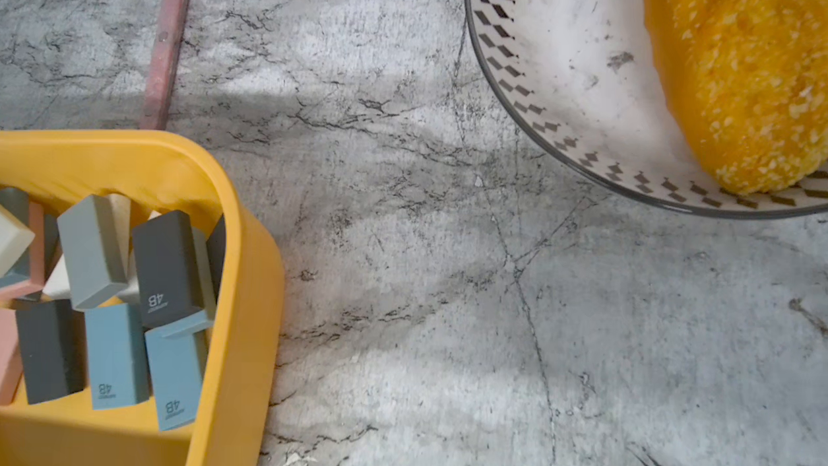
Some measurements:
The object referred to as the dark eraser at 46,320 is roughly 0.04 meters long.
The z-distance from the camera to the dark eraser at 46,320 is 0.22 meters.
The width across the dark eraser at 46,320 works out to 0.03 meters.
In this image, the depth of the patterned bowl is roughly 0.22 meters.
